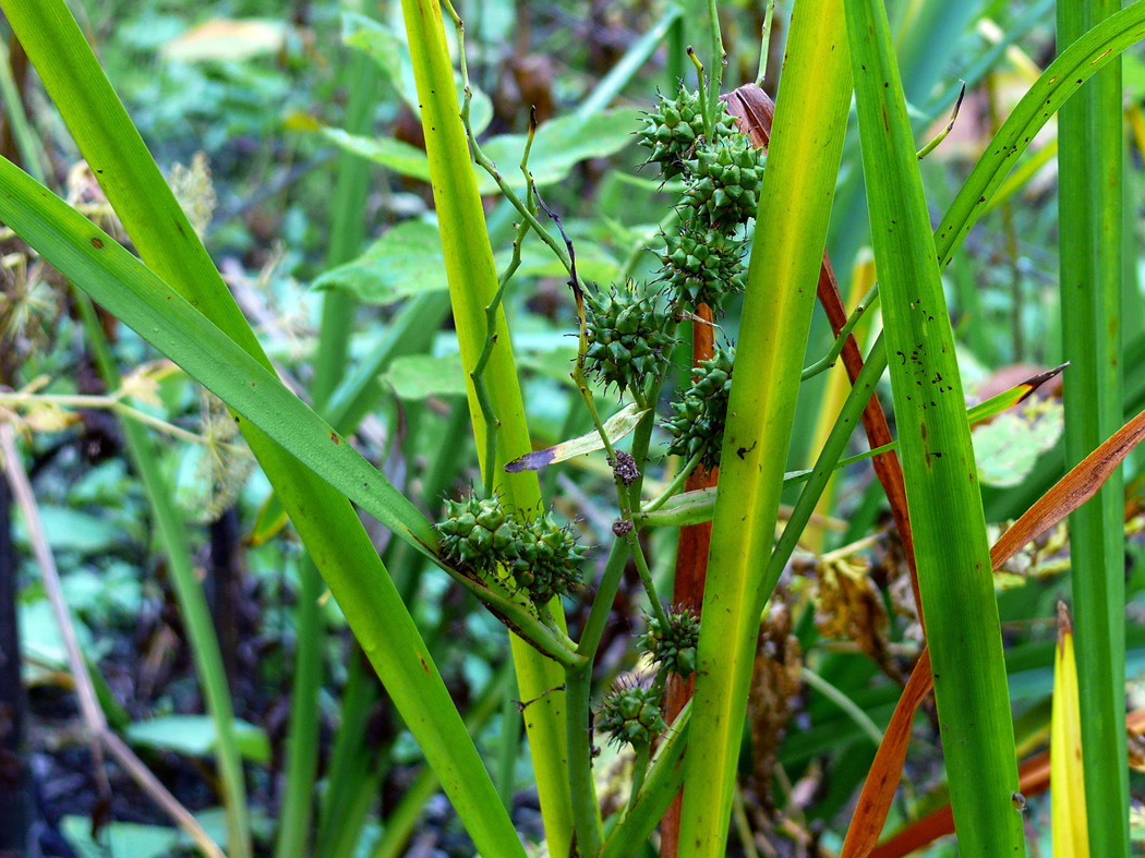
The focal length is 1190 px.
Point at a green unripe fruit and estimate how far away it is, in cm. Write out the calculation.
Location: (703, 410)
Opposite edges: (689, 456), (720, 347)
Apparent size = √((720 - 689)² + (456 - 347)²) = 113 px
True size ≈ 2.5 cm
Depth = focal length · true size / apparent size = 1190 · 2.5 / 113 = 26.3 cm
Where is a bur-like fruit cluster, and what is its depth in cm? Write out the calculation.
Location: (704, 197)
Opposite edges: (696, 91), (713, 311)
Apparent size = √((713 - 696)² + (311 - 91)²) = 221 px
True size ≈ 4.6 cm
Depth = focal length · true size / apparent size = 1190 · 4.6 / 221 = 24.8 cm
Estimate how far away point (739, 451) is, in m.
0.25
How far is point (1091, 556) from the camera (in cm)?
29.2
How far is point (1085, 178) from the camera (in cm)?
28.0
